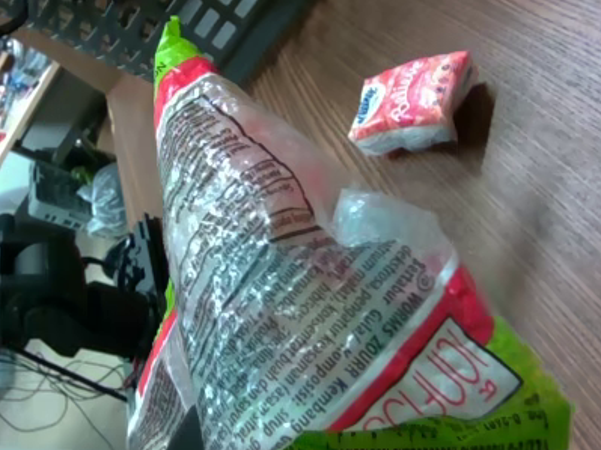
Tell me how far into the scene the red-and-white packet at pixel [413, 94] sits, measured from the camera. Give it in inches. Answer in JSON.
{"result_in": 11.5}
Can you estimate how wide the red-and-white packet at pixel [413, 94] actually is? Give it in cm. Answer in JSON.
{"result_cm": 6.7}
